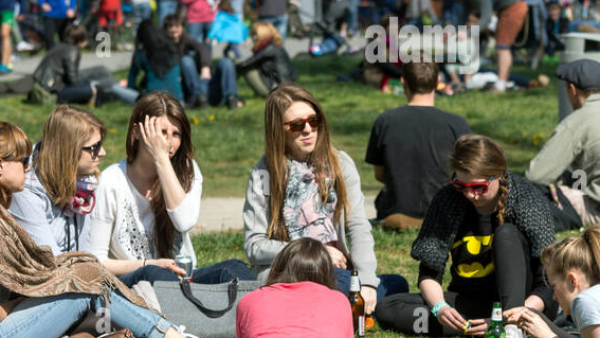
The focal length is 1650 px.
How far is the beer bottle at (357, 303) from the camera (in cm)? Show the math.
Opposite edges: (352, 271), (362, 336)
True span ≈ 33.7 cm
Span in the image = √((362 − 352)² + (336 − 271)²) = 66 px
Distance from the camera = focal length × true span / span in the image = 1650 × 33.7 / 66 = 842.5 cm
